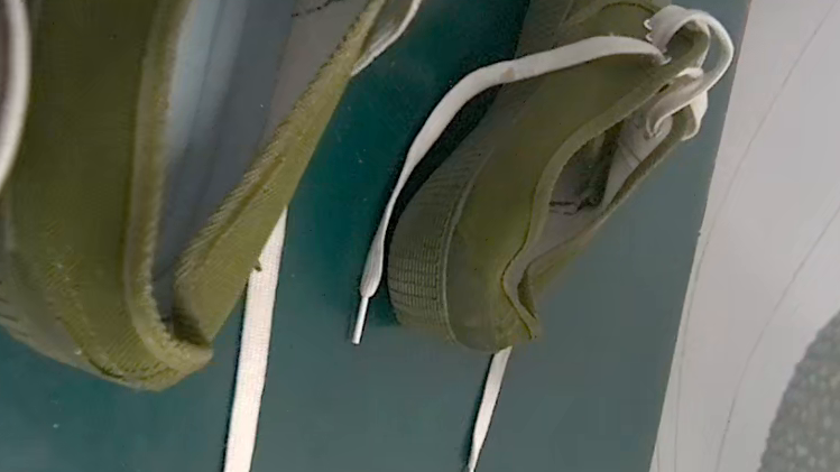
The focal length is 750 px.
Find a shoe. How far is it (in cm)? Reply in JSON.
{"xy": [611, 76], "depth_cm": 31.8}
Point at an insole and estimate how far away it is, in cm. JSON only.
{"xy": [238, 39], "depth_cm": 24.2}
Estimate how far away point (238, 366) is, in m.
0.274
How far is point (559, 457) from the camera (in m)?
0.511
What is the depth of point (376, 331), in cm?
33.2
